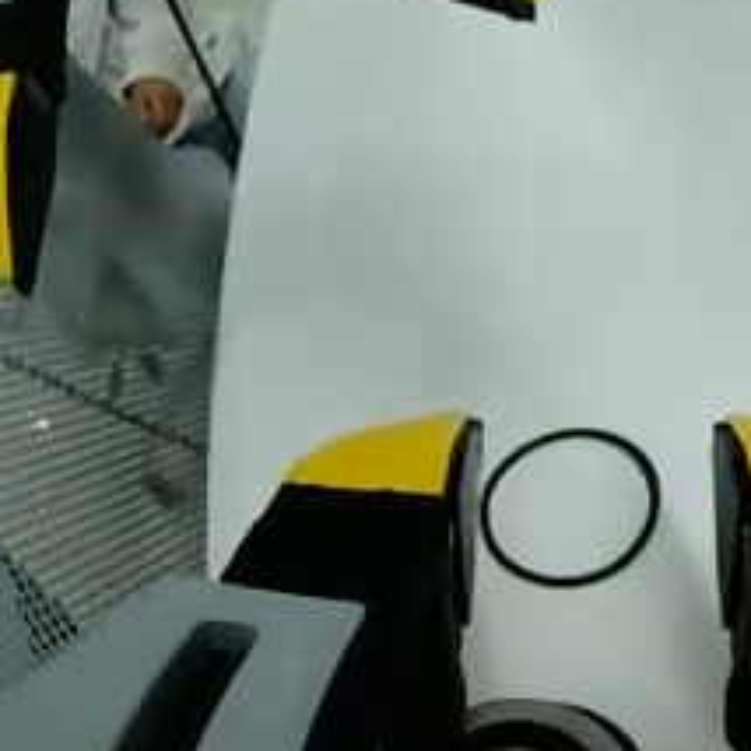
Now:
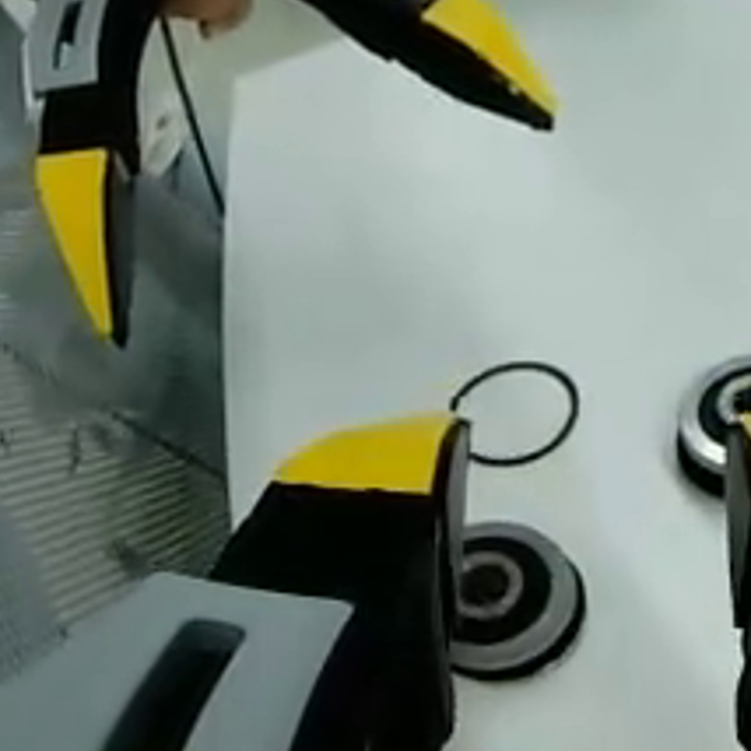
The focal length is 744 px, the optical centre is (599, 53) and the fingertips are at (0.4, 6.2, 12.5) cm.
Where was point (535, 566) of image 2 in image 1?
out of view
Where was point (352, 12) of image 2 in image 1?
out of view
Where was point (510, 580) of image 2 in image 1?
out of view
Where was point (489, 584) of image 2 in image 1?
out of view
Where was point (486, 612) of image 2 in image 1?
out of view
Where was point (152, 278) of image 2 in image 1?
[148, 258]
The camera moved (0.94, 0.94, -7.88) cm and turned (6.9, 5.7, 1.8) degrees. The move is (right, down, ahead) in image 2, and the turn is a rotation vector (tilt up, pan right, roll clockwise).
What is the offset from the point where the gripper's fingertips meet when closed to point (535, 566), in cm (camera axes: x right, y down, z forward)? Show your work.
In image 1: out of view, so can't triangulate
Depth ≈ 14.5 cm
Right of the camera ≈ -1.5 cm
Down from the camera ≈ 12.1 cm
From the fingertips = (right, down, depth) - fingertips = (-1.5, 12.1, 14.5) - (0.4, 6.2, 12.5) = (-1.9, 5.9, 2.0) cm
Would closing now pinch that exact spot? no
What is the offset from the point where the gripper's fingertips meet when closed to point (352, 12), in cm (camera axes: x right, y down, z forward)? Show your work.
In image 1: out of view, so can't triangulate
Depth ≈ 21.9 cm
Right of the camera ≈ -7.6 cm
Down from the camera ≈ -1.3 cm
From the fingertips = (right, down, depth) - fingertips = (-7.6, -1.3, 21.9) - (0.4, 6.2, 12.5) = (-8.0, -7.5, 9.4) cm
Would closing now pinch that exact spot? no
